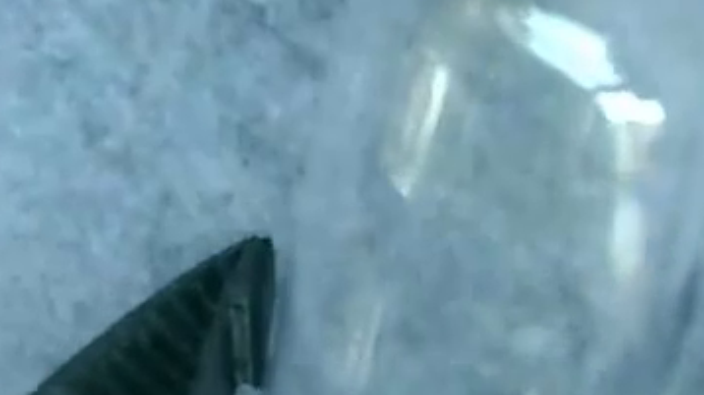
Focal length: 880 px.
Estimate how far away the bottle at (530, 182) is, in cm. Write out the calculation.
Actual size ≈ 4.8 cm
Edge pixels: (315, 137), (702, 218)
Apparent size = √((702 - 315)² + (218 - 137)²) = 395 px
Distance from the camera = focal length × actual size / apparent size = 880 × 4.8 / 395 = 10.7 cm
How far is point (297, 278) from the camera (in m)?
0.114
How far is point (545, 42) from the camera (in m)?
0.104
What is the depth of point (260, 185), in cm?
11.2
